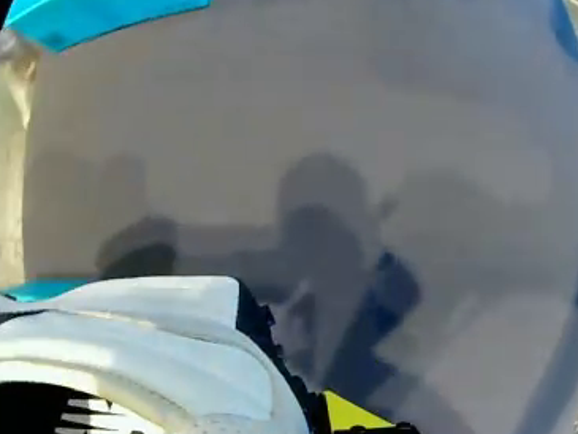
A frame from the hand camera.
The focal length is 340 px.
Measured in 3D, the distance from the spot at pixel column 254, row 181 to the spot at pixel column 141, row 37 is 30 cm.
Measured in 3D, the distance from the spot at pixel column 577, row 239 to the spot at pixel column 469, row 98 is 27 cm.
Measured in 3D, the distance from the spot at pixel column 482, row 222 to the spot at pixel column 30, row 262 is 68 cm.
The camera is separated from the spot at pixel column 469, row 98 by 39 cm.
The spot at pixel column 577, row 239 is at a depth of 37 cm.
